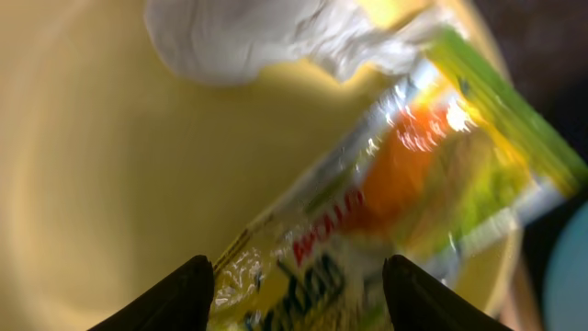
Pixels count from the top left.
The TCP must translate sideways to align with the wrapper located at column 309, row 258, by 0.5 cm to the right.
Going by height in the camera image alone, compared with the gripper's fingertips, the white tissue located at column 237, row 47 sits higher.
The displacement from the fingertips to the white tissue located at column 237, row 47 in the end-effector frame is 1.9 cm to the left, 6.4 cm up and 3.6 cm forward.
